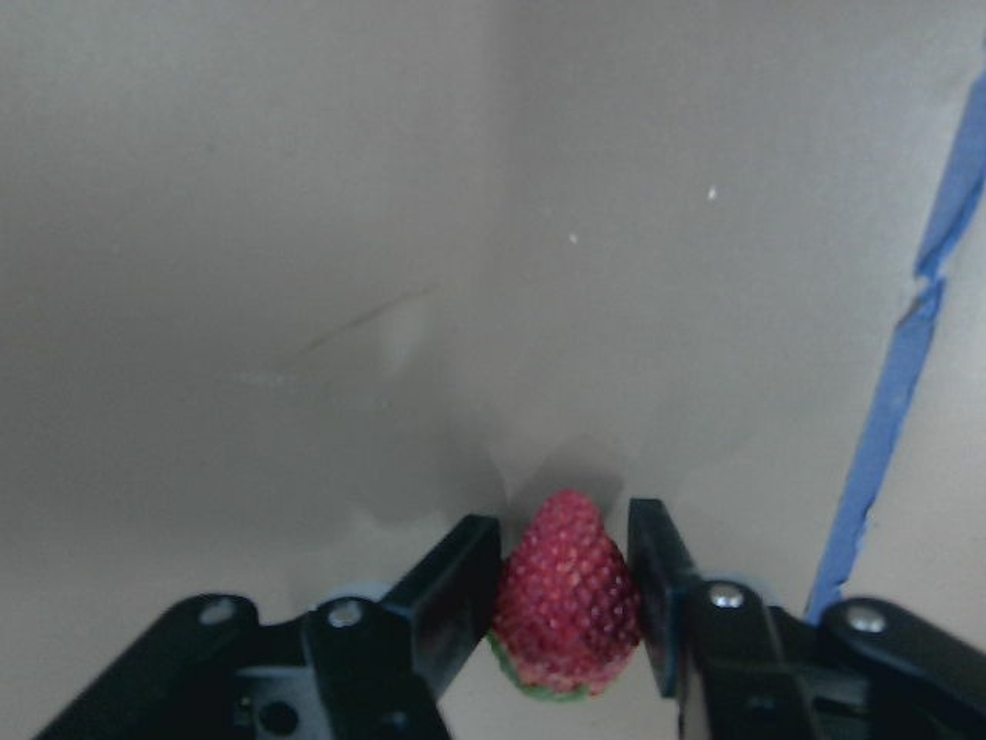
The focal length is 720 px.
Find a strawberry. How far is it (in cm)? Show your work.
Position in the image: (566, 617)
Edges: (524, 536), (602, 692)
Size in the image = sqrt((602 - 524)**2 + (692 - 536)**2) = 174 px
Real size ~ 3.2 cm
Depth = focal length * real size / size in the image = 720 * 3.2 / 174 = 13.2 cm
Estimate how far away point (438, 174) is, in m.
0.112
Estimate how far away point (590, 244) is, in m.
0.123
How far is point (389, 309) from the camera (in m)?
0.121
